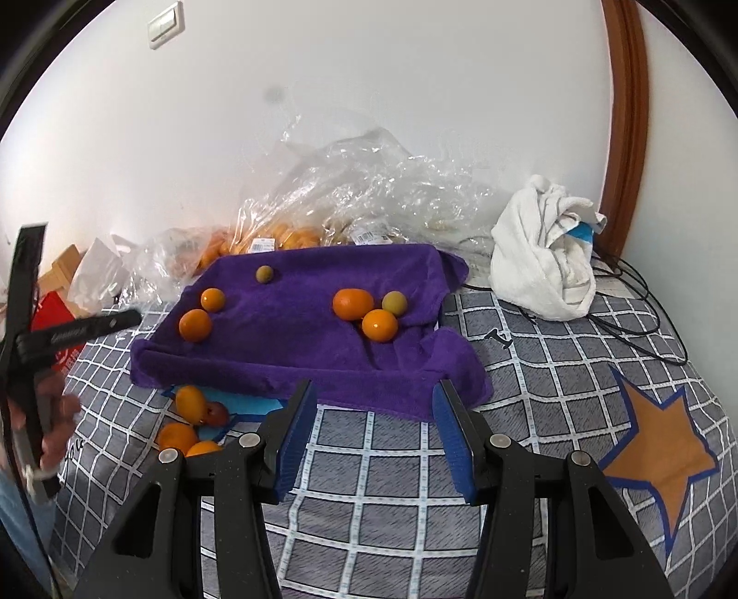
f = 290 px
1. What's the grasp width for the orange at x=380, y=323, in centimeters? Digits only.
3.4
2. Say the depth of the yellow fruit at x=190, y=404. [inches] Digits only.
8.3
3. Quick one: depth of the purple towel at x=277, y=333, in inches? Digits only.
11.8
